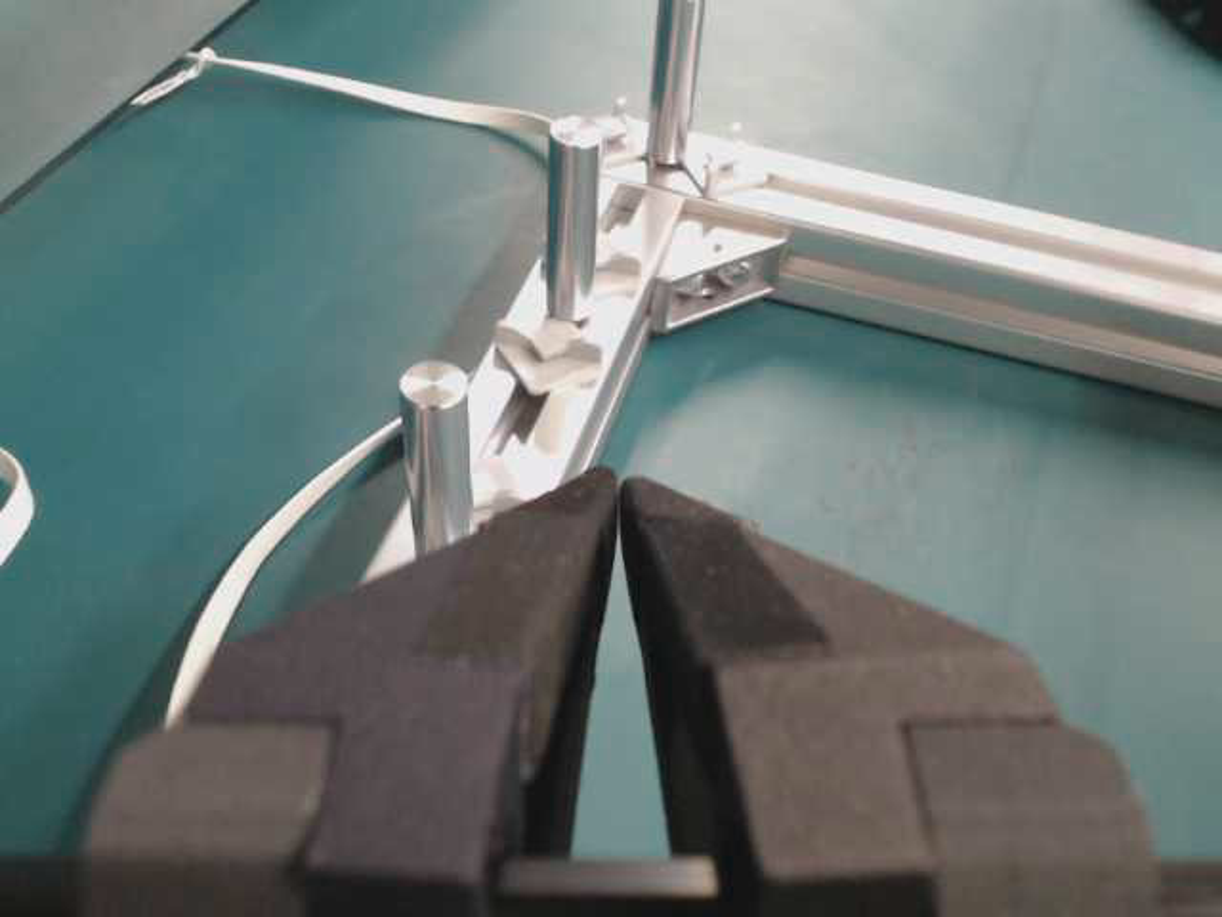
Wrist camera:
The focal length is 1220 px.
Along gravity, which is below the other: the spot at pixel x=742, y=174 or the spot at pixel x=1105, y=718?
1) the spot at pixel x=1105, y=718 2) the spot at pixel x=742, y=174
1
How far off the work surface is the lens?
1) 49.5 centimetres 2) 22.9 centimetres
2
